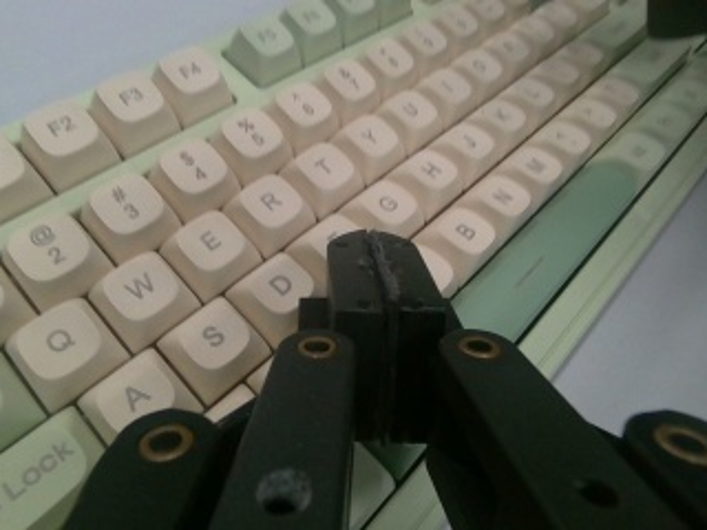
- What's the z-distance of the point at (x=334, y=91) from the camera?
- 14.1 cm
- Estimate how far from the lens the point at (x=191, y=427) is.
- 5.9 cm
- Which is farther from the spot the photo was taken from, the point at (x=310, y=341) or the point at (x=246, y=47)?
- the point at (x=246, y=47)
- How far away from the viewer does the point at (x=157, y=131) sit?
- 12.4 cm
- 9 cm — is the point at (x=420, y=32) closer than that to the camera?
- no
